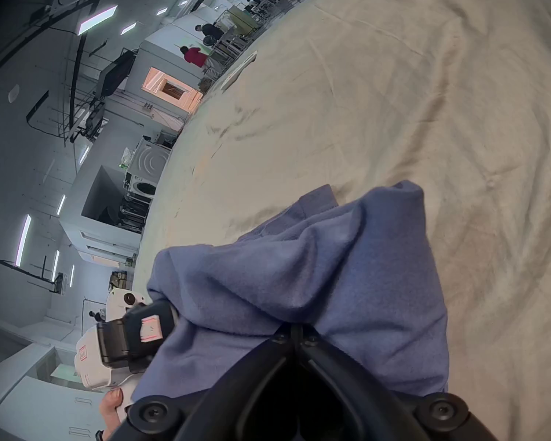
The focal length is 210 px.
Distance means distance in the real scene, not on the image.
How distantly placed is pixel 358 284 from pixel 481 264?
0.168 feet

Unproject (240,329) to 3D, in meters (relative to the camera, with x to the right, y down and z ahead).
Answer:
(-0.021, 0.061, 0.106)

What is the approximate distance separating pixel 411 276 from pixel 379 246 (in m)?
0.017

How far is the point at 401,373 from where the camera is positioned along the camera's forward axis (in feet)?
0.181

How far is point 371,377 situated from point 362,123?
0.450 ft

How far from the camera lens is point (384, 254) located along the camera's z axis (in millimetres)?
71

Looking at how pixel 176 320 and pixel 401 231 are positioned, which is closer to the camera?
pixel 401 231

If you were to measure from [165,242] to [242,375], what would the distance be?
43.9cm

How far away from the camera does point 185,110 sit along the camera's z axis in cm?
659.8

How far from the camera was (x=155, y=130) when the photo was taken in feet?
21.646

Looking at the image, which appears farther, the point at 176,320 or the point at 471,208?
the point at 176,320

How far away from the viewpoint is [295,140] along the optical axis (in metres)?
0.168

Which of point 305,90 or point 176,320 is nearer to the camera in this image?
point 176,320

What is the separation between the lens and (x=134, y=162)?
231.0 cm

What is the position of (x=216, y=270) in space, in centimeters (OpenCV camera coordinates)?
(-3.1, 2.5, 10.5)

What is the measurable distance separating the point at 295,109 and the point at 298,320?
184mm

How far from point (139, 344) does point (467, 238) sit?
0.214m

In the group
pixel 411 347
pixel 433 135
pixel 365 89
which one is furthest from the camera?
pixel 365 89

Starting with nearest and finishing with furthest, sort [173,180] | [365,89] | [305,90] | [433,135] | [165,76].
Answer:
[433,135] < [365,89] < [305,90] < [173,180] < [165,76]

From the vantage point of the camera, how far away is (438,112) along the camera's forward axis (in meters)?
0.080

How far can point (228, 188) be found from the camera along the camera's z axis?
0.235m

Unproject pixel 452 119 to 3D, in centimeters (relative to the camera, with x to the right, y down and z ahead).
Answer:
(8.9, -5.6, 7.3)

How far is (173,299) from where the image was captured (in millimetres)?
134
